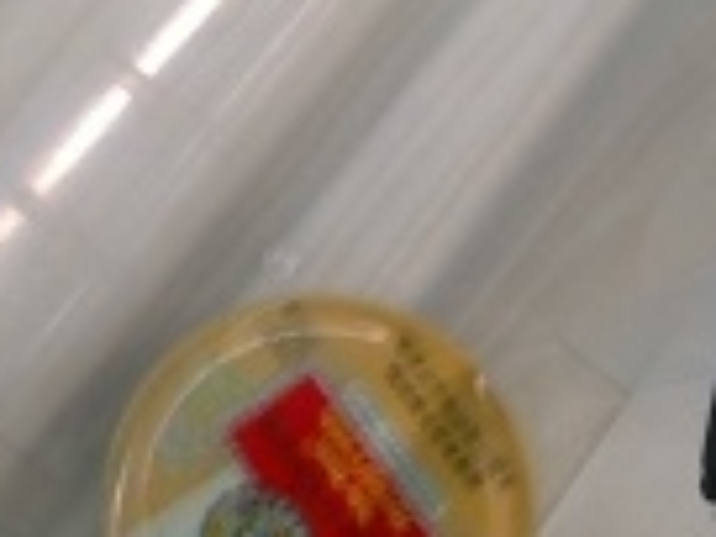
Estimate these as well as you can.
Q: Find the distance between the round tin at x=323, y=508 and the camera.
A: 18 centimeters
Q: For this photo, is pixel x=76, y=313 or pixel x=281, y=455 closer to the camera?
A: pixel x=281, y=455
Q: I want to know how far pixel x=465, y=2 is from the camera.
A: 24 centimeters
Q: Tell me the distance from the camera to pixel x=692, y=365.
A: 23 centimeters
Q: Checking: how far is pixel x=423, y=486 from my camera right now?
A: 18 centimeters
Q: So how far is the round tin at x=323, y=508 from pixel x=555, y=255?
A: 7 centimeters
Q: Who is nearer to the camera, pixel x=555, y=255 or pixel x=213, y=534?
A: pixel x=213, y=534
